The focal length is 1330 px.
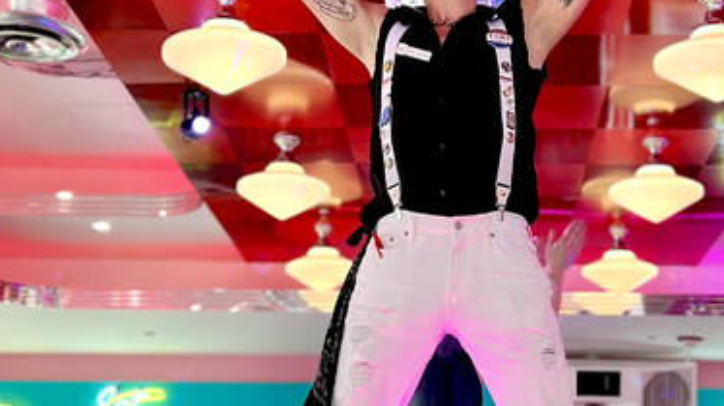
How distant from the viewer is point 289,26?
5.99 metres

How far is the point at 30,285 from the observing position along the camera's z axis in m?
10.6

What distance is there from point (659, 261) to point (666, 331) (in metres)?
1.15

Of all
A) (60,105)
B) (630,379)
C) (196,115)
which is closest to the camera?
(196,115)

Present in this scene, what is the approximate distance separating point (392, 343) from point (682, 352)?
10.4 meters

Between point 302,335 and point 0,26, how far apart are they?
599cm

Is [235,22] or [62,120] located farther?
[62,120]

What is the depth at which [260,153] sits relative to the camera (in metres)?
7.75

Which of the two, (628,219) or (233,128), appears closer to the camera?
(233,128)

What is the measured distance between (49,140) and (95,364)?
4.43m

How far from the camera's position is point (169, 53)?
5451 millimetres

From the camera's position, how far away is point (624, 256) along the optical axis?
8464 mm

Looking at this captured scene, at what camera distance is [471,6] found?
258 cm

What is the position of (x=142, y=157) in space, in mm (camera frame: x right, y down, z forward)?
(-1528, -317, 9370)

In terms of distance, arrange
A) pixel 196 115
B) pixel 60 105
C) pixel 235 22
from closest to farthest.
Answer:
1. pixel 235 22
2. pixel 196 115
3. pixel 60 105

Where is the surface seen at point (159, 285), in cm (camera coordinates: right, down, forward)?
(-164, 67, 1090)

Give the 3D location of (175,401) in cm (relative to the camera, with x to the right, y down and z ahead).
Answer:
(-177, 188, 1273)

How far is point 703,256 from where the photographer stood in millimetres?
10037

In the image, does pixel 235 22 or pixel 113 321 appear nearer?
pixel 235 22

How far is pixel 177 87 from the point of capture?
677 centimetres

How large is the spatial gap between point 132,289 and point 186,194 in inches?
73.2

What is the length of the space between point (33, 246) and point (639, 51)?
6324mm

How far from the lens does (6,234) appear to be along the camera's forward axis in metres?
10.7
